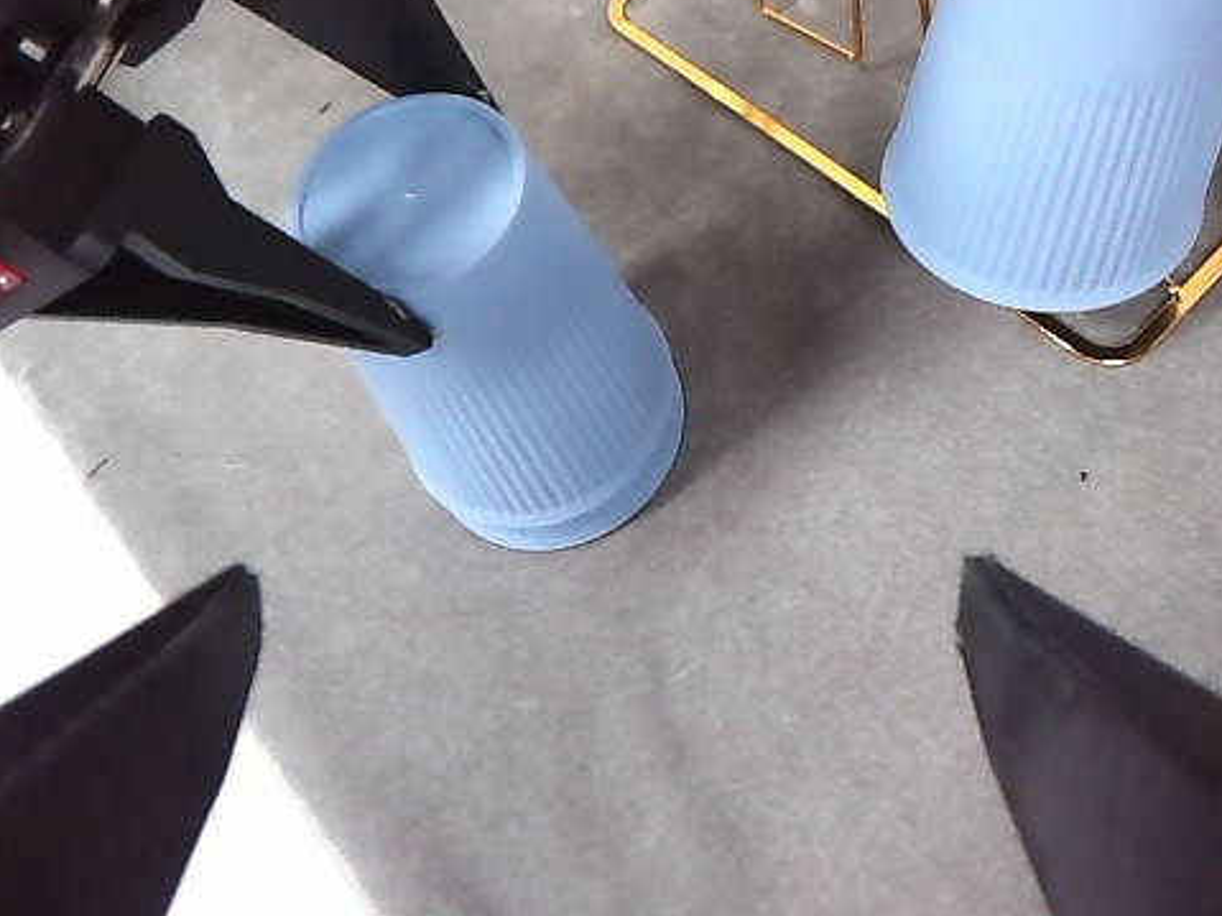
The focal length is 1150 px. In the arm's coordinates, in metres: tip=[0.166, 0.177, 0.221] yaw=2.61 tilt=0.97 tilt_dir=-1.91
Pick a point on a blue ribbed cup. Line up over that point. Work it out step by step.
Blue ribbed cup: at (542, 414)
Spot straight below the gripper: (826, 868)
Offset right in the image ~ -0.052 m
Offset up in the image ~ 0.092 m
Image right, in the arm's axes = (cos(yaw), sin(yaw)) = (cos(2.61), sin(2.61)) = (-0.862, 0.507)
Image up, in the arm's axes = (-sin(yaw), cos(yaw)) = (-0.507, -0.862)
Move = offset right * image right + offset up * image up = -0.052 * (-0.862, 0.507) + 0.092 * (-0.507, -0.862) = (-0.002, -0.106) m
New position = tip + move = (0.166, 0.177) + (-0.002, -0.106) = (0.164, 0.071) m
Distance to move = sqrt((-0.002)**2 + (-0.106)**2) = 0.106 m
Lined up to begin with (within 0.02 m)? 0.106 >= 0.02, so no
